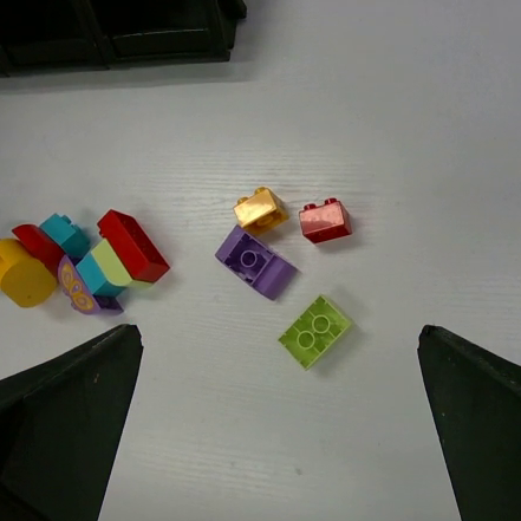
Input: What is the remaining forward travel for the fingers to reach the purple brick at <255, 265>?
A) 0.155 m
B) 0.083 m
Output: A
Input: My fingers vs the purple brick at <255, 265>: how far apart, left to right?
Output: 0.018 m to the left.
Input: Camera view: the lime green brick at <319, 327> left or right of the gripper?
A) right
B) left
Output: A
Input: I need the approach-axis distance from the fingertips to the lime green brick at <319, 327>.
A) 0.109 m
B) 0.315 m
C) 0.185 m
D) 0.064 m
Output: A
